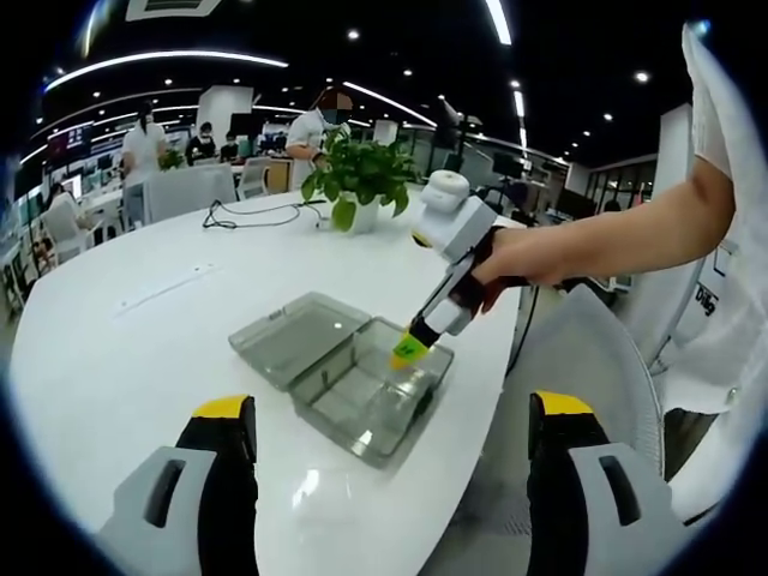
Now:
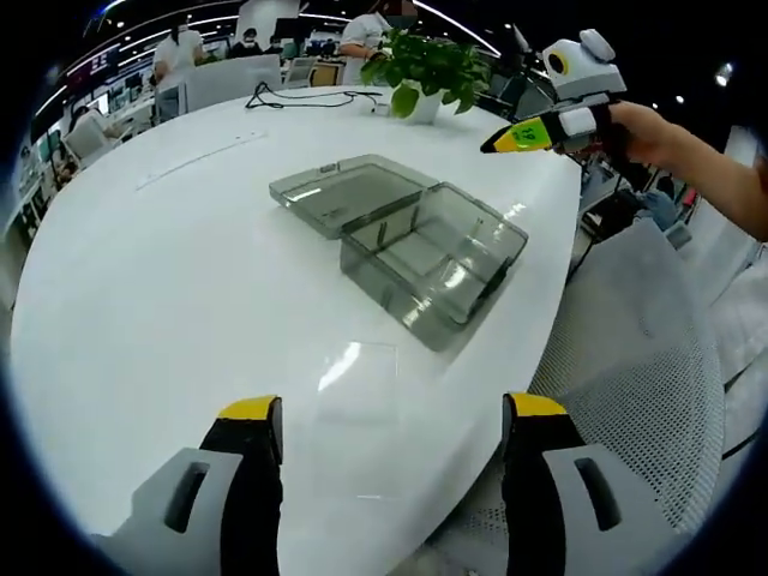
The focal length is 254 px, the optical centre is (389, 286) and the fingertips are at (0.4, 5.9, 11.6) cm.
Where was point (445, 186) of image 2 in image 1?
[377, 320]
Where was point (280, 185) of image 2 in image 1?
[236, 337]
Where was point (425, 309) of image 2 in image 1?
[366, 440]
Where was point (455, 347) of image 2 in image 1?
[396, 463]
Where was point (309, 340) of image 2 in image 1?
[278, 470]
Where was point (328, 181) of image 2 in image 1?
[277, 326]
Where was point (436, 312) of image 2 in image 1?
[370, 448]
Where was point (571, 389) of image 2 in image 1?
[512, 481]
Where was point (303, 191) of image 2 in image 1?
[256, 339]
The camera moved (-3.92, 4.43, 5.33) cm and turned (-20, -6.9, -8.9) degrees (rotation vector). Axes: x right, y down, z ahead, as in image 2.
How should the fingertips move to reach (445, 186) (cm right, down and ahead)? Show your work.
Same point in image 1: (377, 320)
Lens distortion: too large to triangulate
Depth ≈ 27.2 cm
Right of the camera ≈ 6.5 cm
Down from the camera ≈ -11.6 cm
From the fingertips = (right, down, depth) − fingertips = (6.5, -11.6, 27.2) − (0.4, 5.9, 11.6) = (6.1, -17.5, 15.6) cm
Between the fingers? no
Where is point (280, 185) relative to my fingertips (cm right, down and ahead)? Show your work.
Same point in image 1: (236, 337)
Lens distortion: too large to triangulate
Depth ≈ 23.4 cm
Right of the camera ≈ -11.5 cm
Down from the camera ≈ -10.7 cm
From the fingertips = (right, down, depth) − fingertips = (-11.5, -10.7, 23.4) − (0.4, 5.9, 11.6) = (-11.9, -16.6, 11.8) cm
Between the fingers? no
